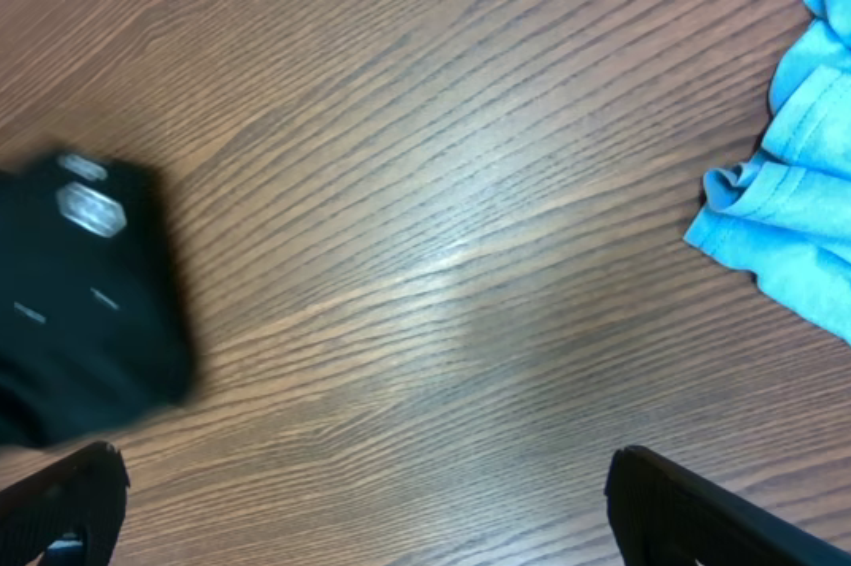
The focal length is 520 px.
Check whether the cloth at 26,340 sits less than 0.76 meters away from the jaw tips. True or false? Answer: true
